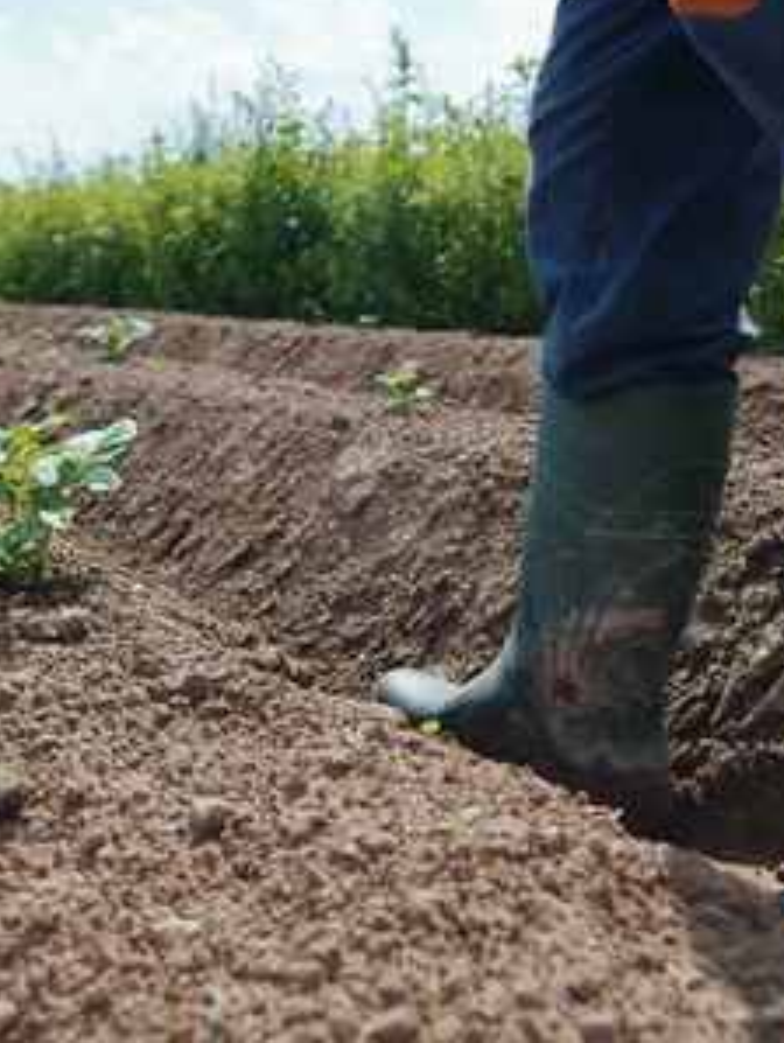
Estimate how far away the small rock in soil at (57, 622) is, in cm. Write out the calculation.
Edges: (21, 625), (92, 625)
True size ≈ 10.2 cm
Size in the image = 92 - 21 = 71 px
Focal length ≈ 1470 px
Distance = focal length × true size / size in the image = 1470 × 10.2 / 71 = 211.2 cm
